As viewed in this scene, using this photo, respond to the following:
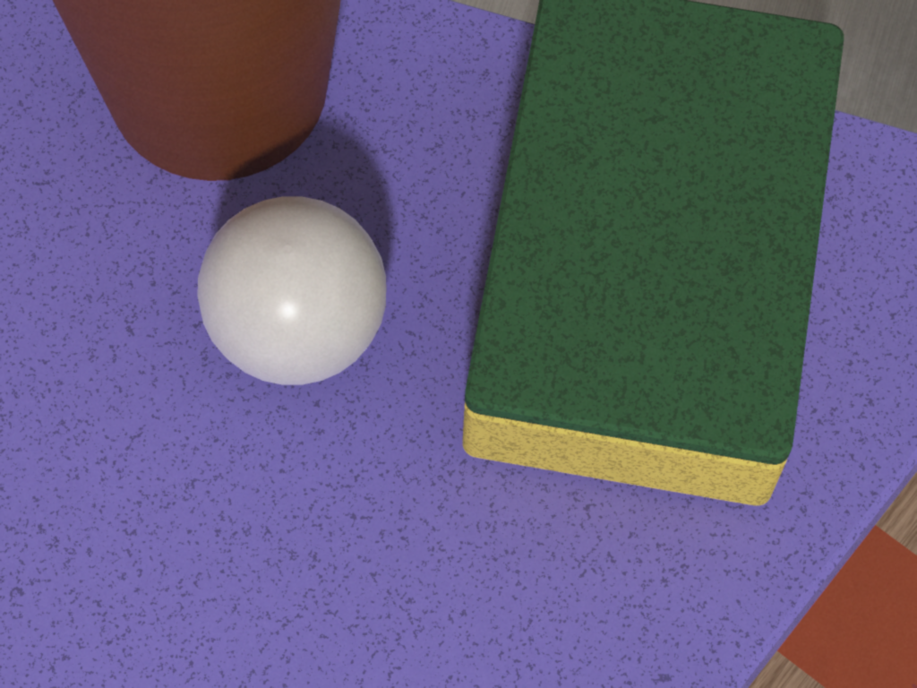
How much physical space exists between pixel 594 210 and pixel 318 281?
6.5 cm

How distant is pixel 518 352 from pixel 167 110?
0.10 m

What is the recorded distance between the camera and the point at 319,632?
0.50m

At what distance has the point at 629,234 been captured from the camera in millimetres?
501

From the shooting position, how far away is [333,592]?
503 millimetres

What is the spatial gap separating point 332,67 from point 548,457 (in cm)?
11.9

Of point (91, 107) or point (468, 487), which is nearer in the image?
point (468, 487)

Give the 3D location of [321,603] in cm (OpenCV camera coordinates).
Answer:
(-3.1, 5.8, 50.2)

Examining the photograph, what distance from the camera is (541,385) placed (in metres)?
0.49

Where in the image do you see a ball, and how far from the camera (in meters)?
(292, 290), 0.487 meters

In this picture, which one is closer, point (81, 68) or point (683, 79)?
point (683, 79)

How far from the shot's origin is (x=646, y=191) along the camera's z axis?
1.658 feet

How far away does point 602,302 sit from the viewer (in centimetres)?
49.4

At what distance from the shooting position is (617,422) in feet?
1.58

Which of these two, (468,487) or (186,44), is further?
(468,487)

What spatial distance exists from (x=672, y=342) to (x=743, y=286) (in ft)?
0.07

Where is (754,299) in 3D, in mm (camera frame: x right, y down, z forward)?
(65, -10, 495)

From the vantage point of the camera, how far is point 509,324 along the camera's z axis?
1.613ft
